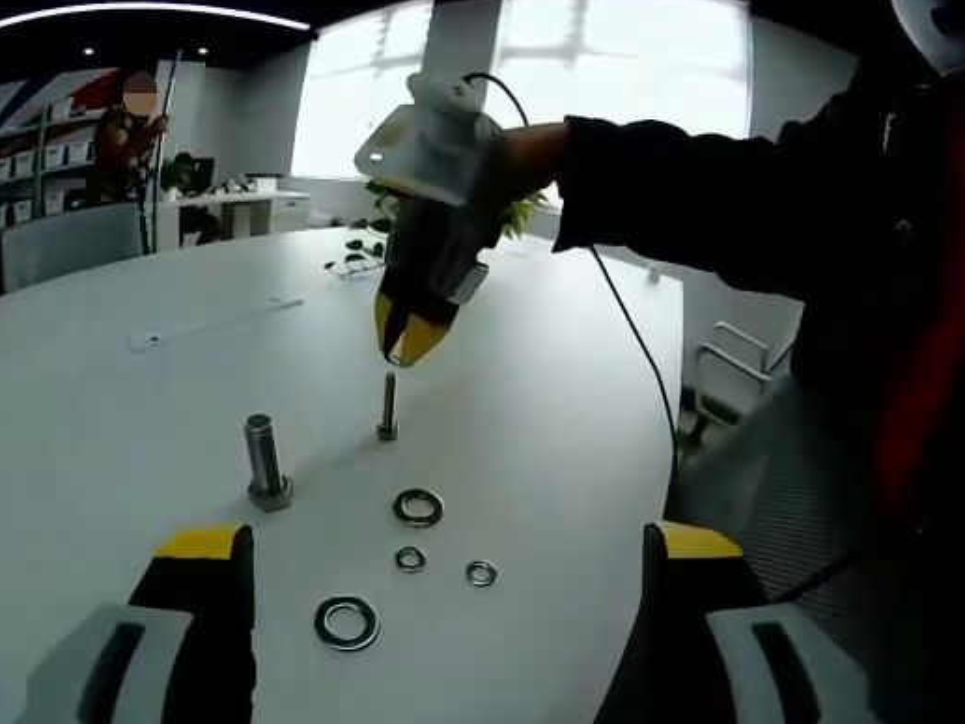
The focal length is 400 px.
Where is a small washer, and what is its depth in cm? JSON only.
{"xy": [407, 495], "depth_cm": 27.5}
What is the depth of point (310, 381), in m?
0.40
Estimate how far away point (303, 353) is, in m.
0.45
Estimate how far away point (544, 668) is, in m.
0.16
